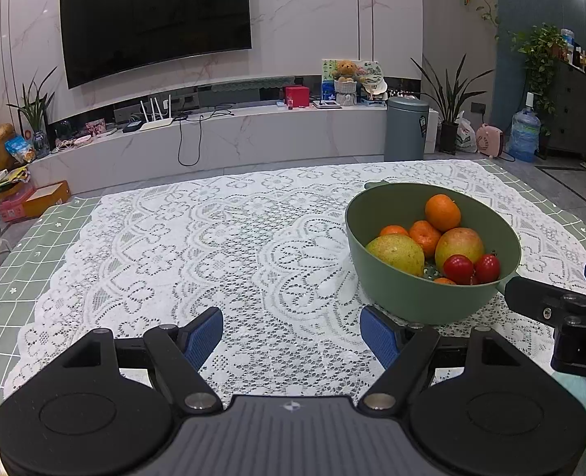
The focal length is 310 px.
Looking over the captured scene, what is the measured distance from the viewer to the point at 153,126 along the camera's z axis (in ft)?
5.26

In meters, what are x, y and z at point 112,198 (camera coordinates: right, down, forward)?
(-0.392, -0.087, 0.576)

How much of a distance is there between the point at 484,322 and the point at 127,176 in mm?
1929

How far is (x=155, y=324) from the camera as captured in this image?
300 mm

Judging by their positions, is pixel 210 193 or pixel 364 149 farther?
pixel 364 149

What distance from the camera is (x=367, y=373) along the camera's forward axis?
9.62 inches

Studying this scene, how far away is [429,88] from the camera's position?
1876 millimetres

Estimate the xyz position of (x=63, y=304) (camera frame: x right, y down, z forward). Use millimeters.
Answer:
(-306, 89, 315)

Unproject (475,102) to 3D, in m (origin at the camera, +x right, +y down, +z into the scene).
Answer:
(1.527, -1.130, 2.036)

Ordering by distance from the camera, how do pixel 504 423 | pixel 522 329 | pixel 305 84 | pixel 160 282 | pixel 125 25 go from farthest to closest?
pixel 305 84 > pixel 125 25 > pixel 160 282 > pixel 522 329 > pixel 504 423

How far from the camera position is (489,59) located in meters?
1.78

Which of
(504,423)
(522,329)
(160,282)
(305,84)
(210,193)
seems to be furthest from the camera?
(305,84)

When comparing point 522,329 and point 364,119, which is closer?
point 522,329

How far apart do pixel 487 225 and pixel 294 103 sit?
165.2 cm

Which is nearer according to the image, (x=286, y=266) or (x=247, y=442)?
(x=247, y=442)

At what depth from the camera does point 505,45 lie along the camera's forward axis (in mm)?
1703

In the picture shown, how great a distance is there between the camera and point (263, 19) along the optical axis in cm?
152.4

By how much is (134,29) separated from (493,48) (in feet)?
8.65

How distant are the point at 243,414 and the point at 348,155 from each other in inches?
75.64

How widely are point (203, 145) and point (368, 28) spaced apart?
1336 millimetres

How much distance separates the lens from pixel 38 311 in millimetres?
301

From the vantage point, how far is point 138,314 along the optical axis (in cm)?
31.2

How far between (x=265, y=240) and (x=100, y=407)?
37.8 centimetres
